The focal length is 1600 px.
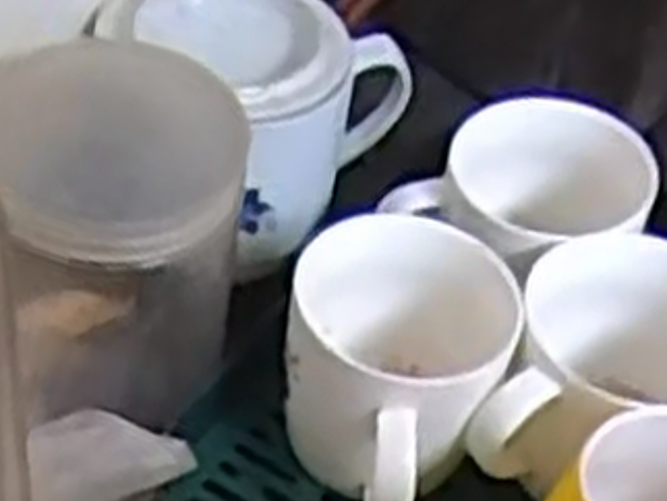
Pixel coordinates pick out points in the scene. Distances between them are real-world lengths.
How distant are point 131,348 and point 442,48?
27.4 centimetres

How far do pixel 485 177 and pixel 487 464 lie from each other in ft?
0.468

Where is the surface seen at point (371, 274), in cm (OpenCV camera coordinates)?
(1.4, 0.9, 61.2)

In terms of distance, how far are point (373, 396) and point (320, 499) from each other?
6.9cm

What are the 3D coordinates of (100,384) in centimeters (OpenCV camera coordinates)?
(-9.3, 5.4, 63.7)

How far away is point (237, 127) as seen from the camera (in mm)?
576

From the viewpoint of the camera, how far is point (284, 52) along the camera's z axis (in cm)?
66.1

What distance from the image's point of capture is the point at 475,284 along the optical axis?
0.606m

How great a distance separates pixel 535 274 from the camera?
612 millimetres

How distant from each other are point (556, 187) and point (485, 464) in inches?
5.68

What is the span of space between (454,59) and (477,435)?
0.280 meters

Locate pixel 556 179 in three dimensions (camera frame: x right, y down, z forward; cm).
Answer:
(9.2, -2.9, 67.7)

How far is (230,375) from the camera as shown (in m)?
0.633

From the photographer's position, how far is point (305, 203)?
67.8 cm

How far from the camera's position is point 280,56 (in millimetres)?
663

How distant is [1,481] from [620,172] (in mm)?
430

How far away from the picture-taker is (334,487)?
61.0cm

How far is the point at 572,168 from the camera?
26.55 inches
